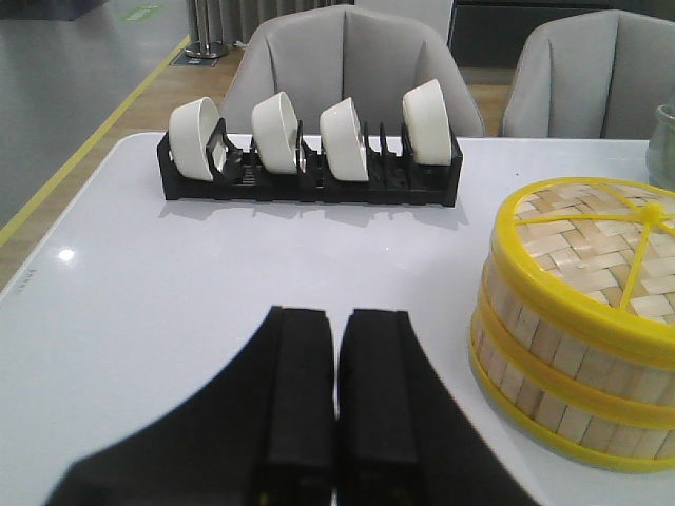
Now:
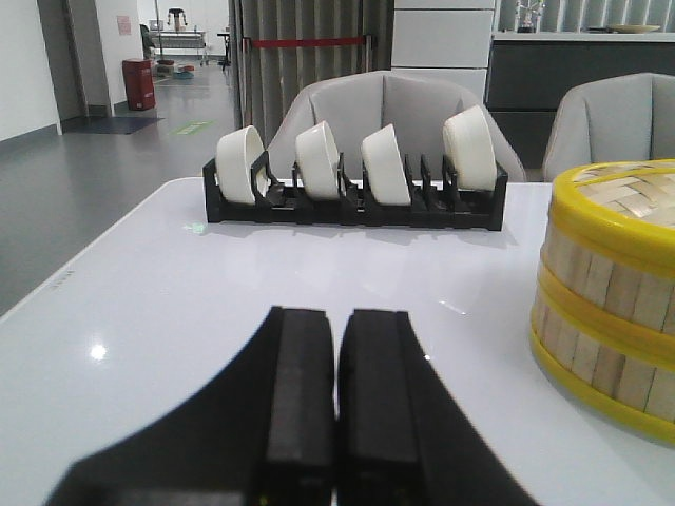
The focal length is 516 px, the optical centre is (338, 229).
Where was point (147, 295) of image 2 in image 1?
[111, 299]
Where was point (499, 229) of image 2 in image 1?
[453, 204]
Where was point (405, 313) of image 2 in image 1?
on the gripper
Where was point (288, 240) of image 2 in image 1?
[248, 223]
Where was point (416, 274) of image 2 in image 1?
[371, 265]
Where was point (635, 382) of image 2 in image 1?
[550, 411]
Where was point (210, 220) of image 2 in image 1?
[168, 198]
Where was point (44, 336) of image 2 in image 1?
[16, 355]
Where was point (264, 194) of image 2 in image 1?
[221, 168]
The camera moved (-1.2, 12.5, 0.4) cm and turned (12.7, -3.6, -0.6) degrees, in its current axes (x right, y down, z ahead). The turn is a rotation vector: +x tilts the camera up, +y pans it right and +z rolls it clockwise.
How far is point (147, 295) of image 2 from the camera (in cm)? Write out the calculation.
In image 1: (111, 299)
Lens distortion: small
With the camera's turn undone = (111, 299) rotated by (-12.7, 3.6, 0.6) degrees = (136, 415)
Shift in y = 415 - 295 = 120 px
Pixels from centre = 415 - 229 = 186 px
Depth = (focal length × move down - pixels from centre × move ahead) / shift = (516 × 12.5 - 186 × 0.4) / 120 = (6450 - 74.4) / 120 = 6375.6 / 120 = 53.1 cm
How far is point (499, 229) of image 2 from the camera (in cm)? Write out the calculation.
In image 1: (453, 204)
Lens distortion: small
With the camera's turn undone = (453, 204) rotated by (-12.7, 3.6, 0.6) degrees = (489, 321)
Shift in y = 321 - 229 = 92 px
Pixels from centre = 321 - 229 = 92 px
Depth = (focal length × move down - pixels from centre × move ahead) / shift = (516 × 12.5 - 92 × 0.4) / 92 = (6450 - 36.8) / 92 = 6413.2 / 92 = 69.7 cm
